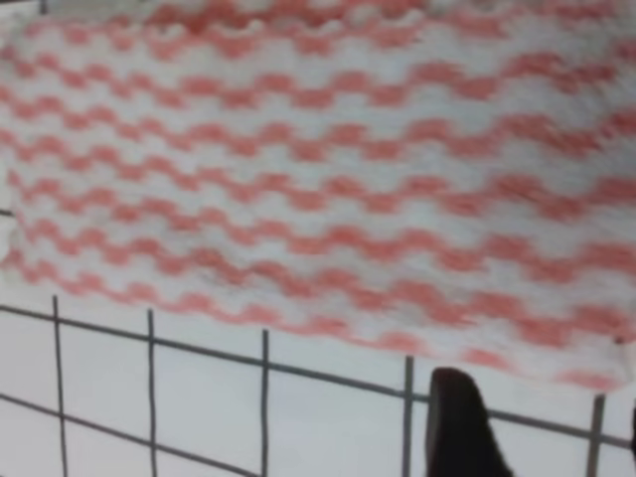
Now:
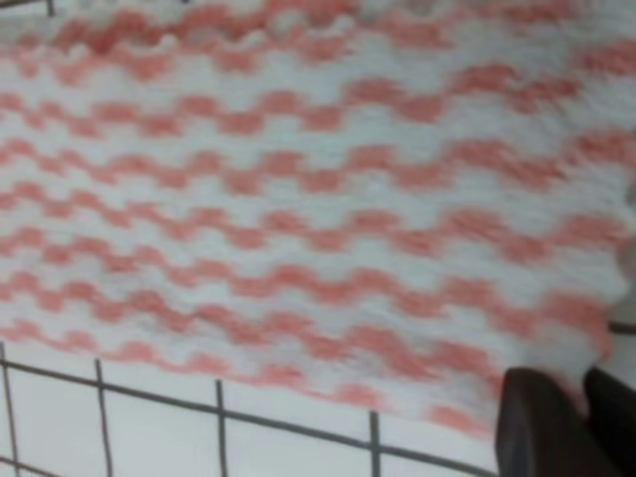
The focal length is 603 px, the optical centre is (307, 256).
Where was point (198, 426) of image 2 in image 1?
[242, 377]
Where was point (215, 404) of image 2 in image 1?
[260, 357]
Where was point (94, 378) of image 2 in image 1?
[146, 333]
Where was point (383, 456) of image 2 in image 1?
[415, 404]
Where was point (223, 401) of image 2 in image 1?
[268, 355]
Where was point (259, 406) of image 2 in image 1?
[302, 359]
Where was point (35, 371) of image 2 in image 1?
[87, 326]
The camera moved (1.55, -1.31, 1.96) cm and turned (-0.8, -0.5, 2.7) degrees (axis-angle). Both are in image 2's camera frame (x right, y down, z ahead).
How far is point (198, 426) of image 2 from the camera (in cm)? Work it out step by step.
In image 1: (242, 377)
Lens distortion: small
Corrected for the turn = (242, 377) rotated by (0.8, 0.5, -2.7) degrees = (253, 371)
Disparity in x = 253 - 198 = 55 px
Pixels from centre = 253 - 307 = -54 px
Depth = (focal length × move right - pixels from centre × move ahead) / disparity = (603 × 1.55 - (-54) × 1.96) / 55 = (934.65 - (-105.84)) / 55 = 1040.49 / 55 = 18.9 cm
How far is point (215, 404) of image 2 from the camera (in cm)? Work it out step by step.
In image 1: (260, 357)
Lens distortion: small
Corrected for the turn = (260, 357) rotated by (0.8, 0.5, -2.7) degrees = (270, 350)
Disparity in x = 270 - 215 = 55 px
Pixels from centre = 270 - 307 = -37 px
Depth = (focal length × move right - pixels from centre × move ahead) / disparity = (603 × 1.55 - (-37) × 1.96) / 55 = (934.65 - (-72.52)) / 55 = 1007.17 / 55 = 18.3 cm
